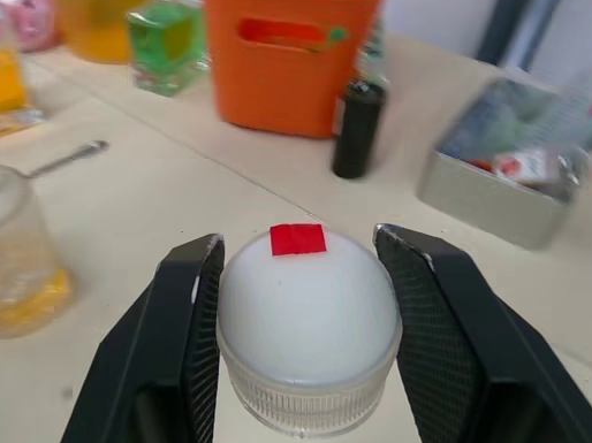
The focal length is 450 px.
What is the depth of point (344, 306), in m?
0.08
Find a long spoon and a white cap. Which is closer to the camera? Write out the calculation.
Long spoon: at (59, 163), depth ≈ 43.5 cm
White cap: at (306, 321), depth ≈ 8.2 cm
Compare the depths: 8.2 < 43.5
Closer to the camera: white cap
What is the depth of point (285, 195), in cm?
40.6
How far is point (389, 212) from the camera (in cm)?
39.0
